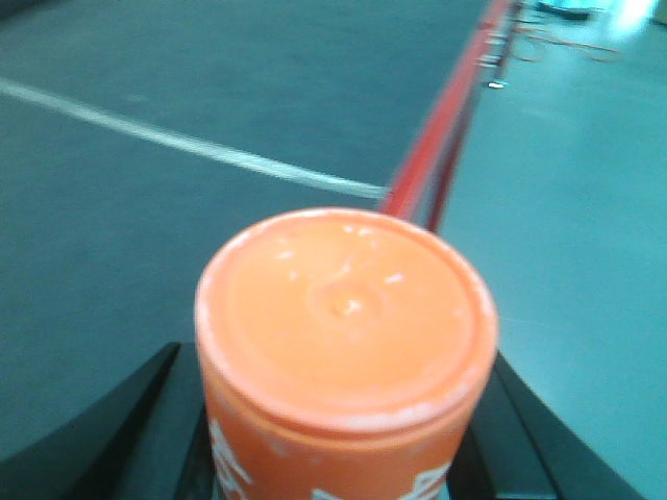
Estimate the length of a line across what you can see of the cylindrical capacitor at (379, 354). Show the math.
Real span ≈ 4.8 cm
Edges: (198, 354), (495, 354)
Span in the image = 495 − 198 = 297 px
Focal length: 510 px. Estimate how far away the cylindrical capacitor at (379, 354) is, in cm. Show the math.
Distance = focal length × real span / span in the image = 510 × 4.8 / 297 = 8.2 cm
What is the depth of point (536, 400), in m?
0.116
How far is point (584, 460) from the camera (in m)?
0.079
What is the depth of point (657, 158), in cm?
203.6
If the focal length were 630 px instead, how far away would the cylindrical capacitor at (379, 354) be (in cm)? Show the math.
Distance = focal length × real span / span in the image = 630 × 4.8 / 297 = 10.2 cm
